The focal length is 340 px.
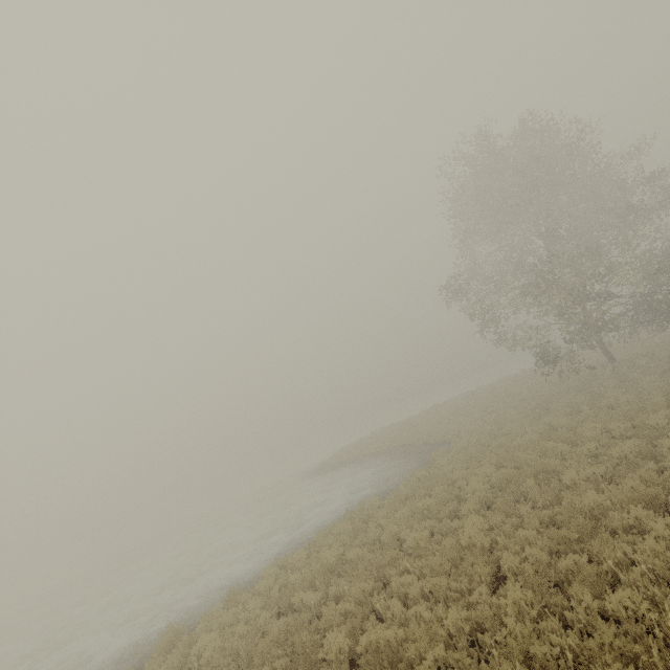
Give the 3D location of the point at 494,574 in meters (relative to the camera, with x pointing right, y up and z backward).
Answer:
(3.56, -5.33, -7.46)

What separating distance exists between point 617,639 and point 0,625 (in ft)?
106

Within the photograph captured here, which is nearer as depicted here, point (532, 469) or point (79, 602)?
point (532, 469)

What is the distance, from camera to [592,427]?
12.5 m

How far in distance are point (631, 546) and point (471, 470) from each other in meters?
7.15

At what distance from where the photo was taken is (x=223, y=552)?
17.5m

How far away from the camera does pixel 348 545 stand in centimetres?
1092

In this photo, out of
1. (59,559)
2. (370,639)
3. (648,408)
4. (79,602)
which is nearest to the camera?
(370,639)

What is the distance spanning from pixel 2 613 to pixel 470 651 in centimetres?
3437

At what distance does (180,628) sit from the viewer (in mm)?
9789

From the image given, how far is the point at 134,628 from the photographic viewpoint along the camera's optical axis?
40.7 ft

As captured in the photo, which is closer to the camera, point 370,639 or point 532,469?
point 370,639

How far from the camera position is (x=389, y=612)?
23.8ft

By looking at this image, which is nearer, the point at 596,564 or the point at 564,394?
the point at 596,564

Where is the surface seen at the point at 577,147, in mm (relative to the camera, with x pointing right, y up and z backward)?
(14390, 11157, -19891)

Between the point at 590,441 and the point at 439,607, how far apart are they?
8.43 meters

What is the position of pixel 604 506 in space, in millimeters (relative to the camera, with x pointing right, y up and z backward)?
(6271, -3982, -7793)

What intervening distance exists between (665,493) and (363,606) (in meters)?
6.95

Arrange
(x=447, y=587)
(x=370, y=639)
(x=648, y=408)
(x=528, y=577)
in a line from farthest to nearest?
(x=648, y=408), (x=447, y=587), (x=528, y=577), (x=370, y=639)

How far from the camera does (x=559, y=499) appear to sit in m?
8.89

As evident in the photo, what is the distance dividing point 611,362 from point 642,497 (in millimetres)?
18942

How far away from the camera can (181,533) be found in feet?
87.5

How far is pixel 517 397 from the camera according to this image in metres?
24.1
